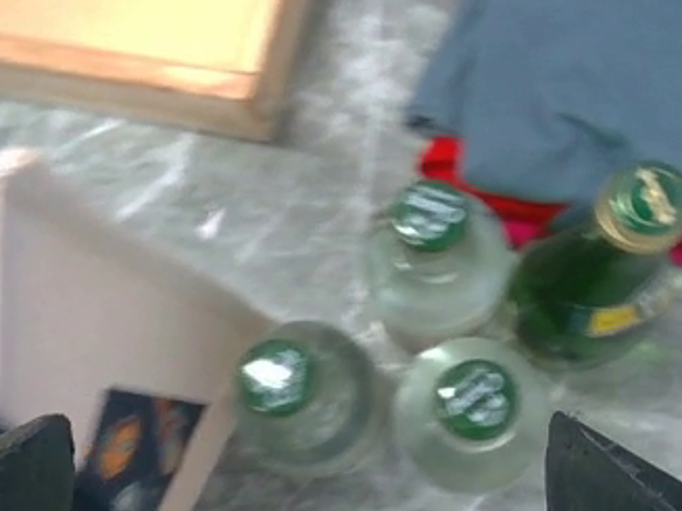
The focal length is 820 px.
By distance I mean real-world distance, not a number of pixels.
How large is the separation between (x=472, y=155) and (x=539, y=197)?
39mm

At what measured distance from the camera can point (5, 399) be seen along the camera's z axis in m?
0.206

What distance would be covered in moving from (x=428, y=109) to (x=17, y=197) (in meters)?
0.278

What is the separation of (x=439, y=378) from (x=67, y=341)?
0.124 m

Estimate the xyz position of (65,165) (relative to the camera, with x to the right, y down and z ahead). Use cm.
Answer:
(-16.6, -5.3, 49.9)

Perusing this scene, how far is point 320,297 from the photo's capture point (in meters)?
0.458

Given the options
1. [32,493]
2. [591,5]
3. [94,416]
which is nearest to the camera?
[32,493]

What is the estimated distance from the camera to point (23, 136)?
0.508 m

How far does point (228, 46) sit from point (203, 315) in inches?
7.80

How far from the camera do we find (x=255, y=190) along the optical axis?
47.9cm

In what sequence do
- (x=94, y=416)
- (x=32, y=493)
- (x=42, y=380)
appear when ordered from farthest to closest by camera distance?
(x=94, y=416) → (x=42, y=380) → (x=32, y=493)

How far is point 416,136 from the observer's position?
1.563 feet

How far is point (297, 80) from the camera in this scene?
0.495 meters

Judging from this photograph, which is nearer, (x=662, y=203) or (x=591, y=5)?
(x=662, y=203)

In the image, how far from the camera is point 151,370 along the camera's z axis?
0.330 m

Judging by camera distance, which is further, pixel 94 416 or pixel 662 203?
pixel 94 416

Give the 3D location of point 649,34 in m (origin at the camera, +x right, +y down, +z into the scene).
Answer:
(0.152, -0.108, 0.414)

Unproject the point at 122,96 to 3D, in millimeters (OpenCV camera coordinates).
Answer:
(-124, -89, 472)

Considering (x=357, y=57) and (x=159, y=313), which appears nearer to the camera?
(x=159, y=313)

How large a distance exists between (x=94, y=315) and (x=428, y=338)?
0.136 meters

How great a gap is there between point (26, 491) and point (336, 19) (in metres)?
0.420

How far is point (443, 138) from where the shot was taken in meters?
0.458

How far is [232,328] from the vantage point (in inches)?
16.26
